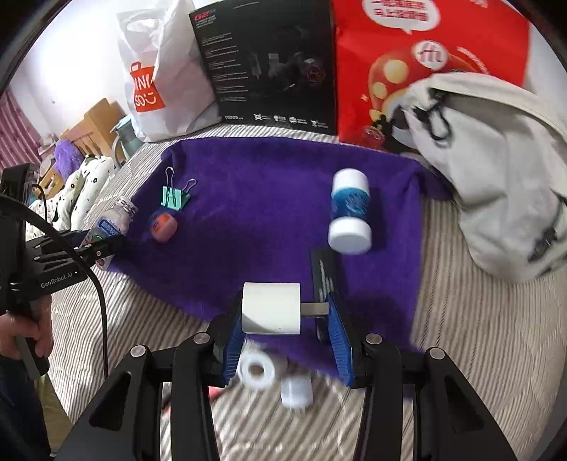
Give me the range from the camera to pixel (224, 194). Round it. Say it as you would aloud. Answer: Twenty-five centimetres.
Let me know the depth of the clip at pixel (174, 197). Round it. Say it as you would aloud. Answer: Twenty-five centimetres.
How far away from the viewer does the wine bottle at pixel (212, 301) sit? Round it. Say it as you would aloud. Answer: No wine bottle in view.
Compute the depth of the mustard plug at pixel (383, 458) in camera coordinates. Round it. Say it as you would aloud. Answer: No mustard plug in view.
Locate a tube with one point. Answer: (349, 211)
